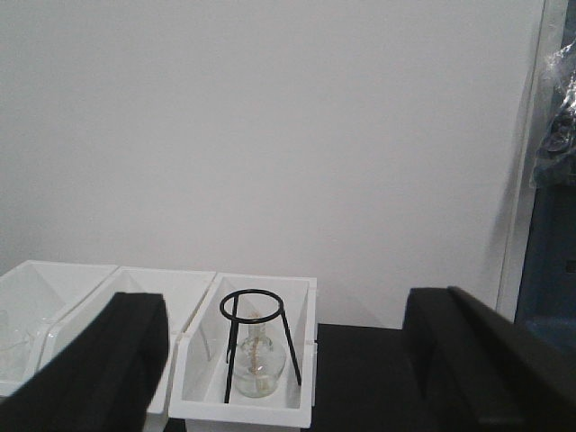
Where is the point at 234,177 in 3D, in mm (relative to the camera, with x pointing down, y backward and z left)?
(-40, -713, 87)

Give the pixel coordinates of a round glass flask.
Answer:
[256, 367]

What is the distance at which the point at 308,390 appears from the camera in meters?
0.481

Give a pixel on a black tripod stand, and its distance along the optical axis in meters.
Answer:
[254,298], 0.604 meters

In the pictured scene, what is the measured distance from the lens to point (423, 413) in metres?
0.565

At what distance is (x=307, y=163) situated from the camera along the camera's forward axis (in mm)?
695

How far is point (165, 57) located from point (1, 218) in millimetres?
410

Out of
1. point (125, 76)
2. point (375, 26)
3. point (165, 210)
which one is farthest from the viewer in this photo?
point (165, 210)

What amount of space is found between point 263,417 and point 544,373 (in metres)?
0.452

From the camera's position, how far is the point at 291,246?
734 millimetres

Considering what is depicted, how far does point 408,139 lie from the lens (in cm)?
67.0

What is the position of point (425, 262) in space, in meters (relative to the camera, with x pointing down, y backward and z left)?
(0.096, -0.718, -0.219)

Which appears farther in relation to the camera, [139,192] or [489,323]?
[139,192]

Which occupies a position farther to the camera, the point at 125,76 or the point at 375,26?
the point at 125,76

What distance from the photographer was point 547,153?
1.918 ft

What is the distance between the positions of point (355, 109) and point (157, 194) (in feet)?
1.140

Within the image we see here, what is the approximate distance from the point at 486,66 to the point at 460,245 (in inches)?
10.63

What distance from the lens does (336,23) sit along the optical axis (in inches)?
25.13

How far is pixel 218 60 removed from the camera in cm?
66.8
